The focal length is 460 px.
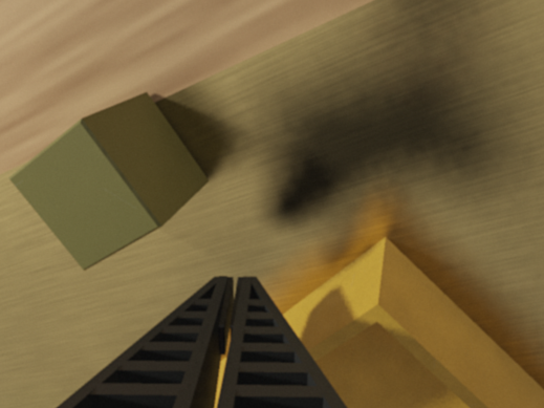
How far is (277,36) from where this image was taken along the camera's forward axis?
0.11 metres

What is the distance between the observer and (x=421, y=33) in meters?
0.10

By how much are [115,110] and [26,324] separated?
4.64 inches

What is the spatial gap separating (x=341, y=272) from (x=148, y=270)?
0.213 feet

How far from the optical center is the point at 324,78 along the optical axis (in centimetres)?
11.3

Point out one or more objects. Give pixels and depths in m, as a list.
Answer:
- cube (110, 179): 0.106 m

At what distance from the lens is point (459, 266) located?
12.4cm

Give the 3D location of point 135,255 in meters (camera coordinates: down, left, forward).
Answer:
(0.017, 0.045, 0.153)

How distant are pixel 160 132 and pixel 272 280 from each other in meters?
0.06

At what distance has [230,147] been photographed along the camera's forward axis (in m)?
0.13

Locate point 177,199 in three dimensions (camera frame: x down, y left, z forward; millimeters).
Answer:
(-1, 24, 117)

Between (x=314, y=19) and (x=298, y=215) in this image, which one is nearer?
(x=314, y=19)

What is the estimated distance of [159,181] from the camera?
114 millimetres

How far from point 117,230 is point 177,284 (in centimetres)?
4.7

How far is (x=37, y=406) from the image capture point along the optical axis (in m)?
0.21

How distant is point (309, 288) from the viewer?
14.0 centimetres
